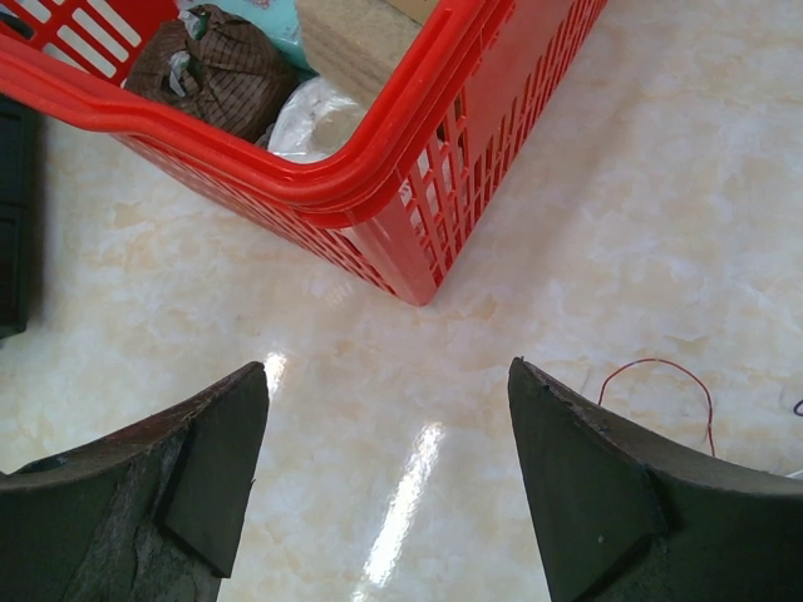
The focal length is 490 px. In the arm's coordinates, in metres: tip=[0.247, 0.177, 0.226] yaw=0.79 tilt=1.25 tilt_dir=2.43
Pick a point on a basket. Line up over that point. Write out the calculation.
Basket: pixel (358, 203)
Where the gripper would land: (453, 442)
Offset right in the image ≈ -0.005 m
Offset up in the image ≈ 0.046 m
Image right, in the arm's axes = (cos(yaw), sin(yaw)) = (cos(0.79), sin(0.79)) = (0.704, 0.710)
Image up, in the arm's axes = (-sin(yaw), cos(yaw)) = (-0.710, 0.704)
Move = offset right × image right + offset up × image up = -0.005 × (0.704, 0.710) + 0.046 × (-0.710, 0.704) = (-0.036, 0.029) m
Target = tip + move = (0.247, 0.177) + (-0.036, 0.029) = (0.211, 0.206) m
Length of the move = √((-0.036)² + 0.029²) = 0.046 m
Lined up already (within 0.02 m)? 0.046 ≥ 0.02, so no
